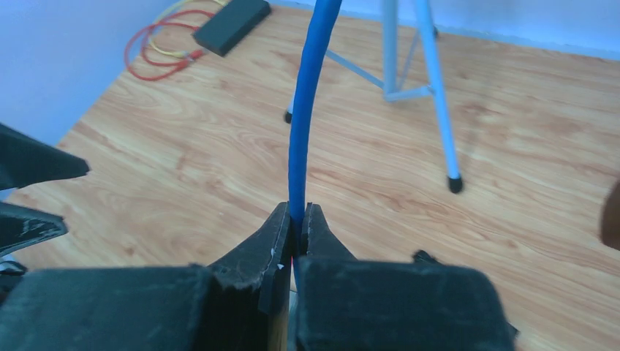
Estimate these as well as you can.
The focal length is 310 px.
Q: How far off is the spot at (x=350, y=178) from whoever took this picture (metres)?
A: Approx. 0.472 m.
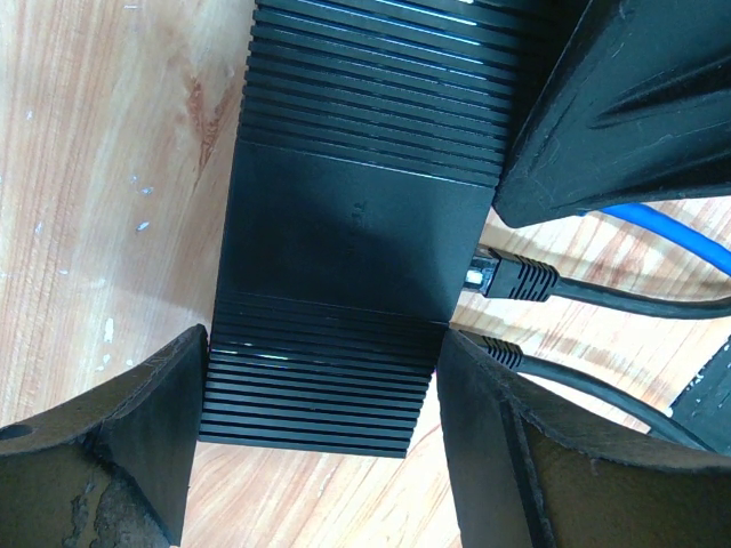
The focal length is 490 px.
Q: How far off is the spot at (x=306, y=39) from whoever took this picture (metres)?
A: Approx. 0.105 m.
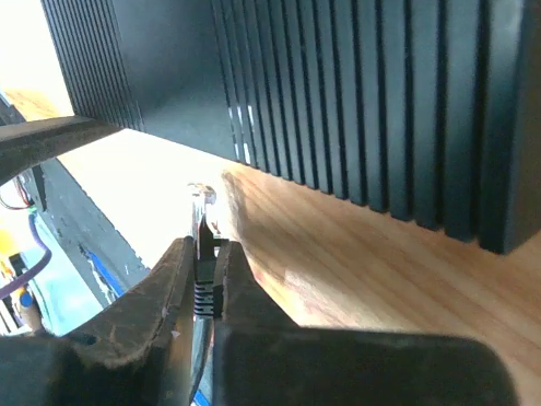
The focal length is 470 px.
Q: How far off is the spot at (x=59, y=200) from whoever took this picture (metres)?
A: Approx. 0.341 m.
